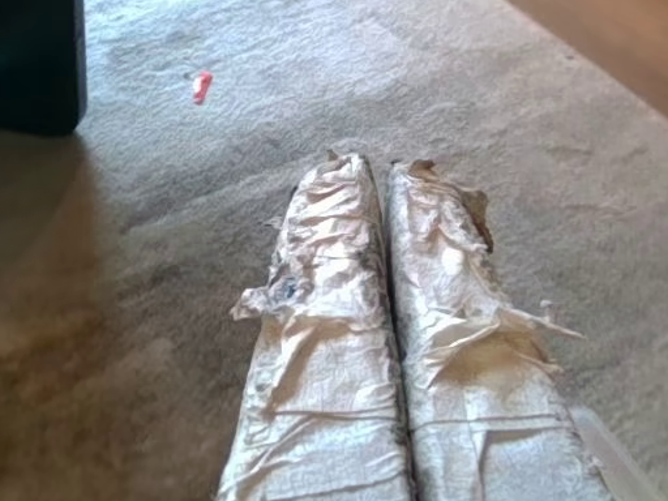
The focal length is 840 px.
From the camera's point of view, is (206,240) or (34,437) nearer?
(34,437)

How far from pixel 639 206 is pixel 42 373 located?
712 mm

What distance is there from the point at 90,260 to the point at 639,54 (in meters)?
0.84

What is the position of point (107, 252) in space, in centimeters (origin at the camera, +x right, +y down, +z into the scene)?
(-25.7, 0.3, 94.9)

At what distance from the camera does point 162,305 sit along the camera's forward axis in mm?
900

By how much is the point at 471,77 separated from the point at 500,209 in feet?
0.88

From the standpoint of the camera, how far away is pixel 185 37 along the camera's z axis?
1.23 m

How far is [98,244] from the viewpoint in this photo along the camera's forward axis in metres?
0.96

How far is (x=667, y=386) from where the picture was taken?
33.90 inches

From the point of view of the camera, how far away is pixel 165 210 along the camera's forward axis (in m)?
1.00

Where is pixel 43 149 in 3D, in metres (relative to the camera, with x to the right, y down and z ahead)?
(-0.370, -0.129, 1.062)

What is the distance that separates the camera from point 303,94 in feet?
3.78

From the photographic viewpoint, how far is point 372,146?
1.07m

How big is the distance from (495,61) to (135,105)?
51.5 centimetres

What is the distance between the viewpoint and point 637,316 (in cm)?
91.8

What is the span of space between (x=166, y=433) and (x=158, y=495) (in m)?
0.06

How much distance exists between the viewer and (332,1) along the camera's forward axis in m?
1.31

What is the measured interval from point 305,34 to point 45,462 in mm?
736

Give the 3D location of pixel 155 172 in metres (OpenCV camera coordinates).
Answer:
(-0.221, -0.096, 1.038)
